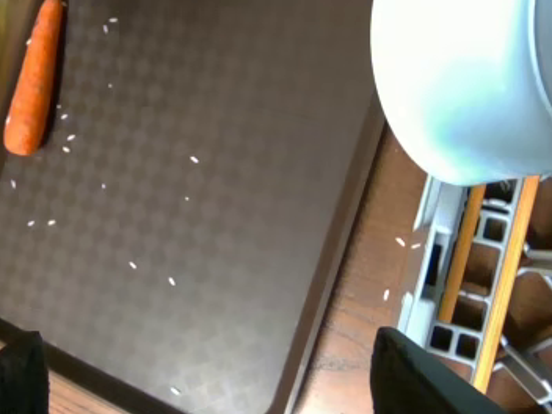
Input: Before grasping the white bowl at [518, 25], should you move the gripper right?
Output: yes
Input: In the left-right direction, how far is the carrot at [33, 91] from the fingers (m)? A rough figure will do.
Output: left: 0.14 meters
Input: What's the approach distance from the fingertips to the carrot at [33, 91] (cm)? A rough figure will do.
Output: about 32 centimeters
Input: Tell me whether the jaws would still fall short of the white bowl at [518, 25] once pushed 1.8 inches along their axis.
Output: yes
